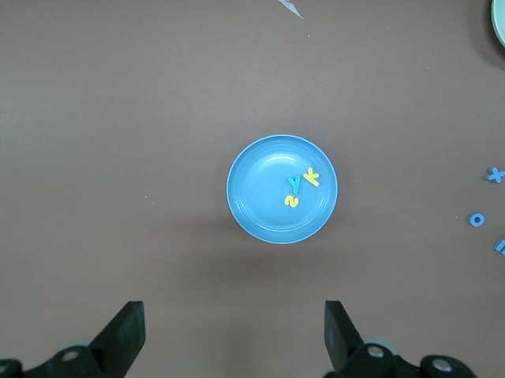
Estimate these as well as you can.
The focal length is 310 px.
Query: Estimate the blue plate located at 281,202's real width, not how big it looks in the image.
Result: around 7.7 inches
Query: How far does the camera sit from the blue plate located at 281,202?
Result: around 22.3 inches
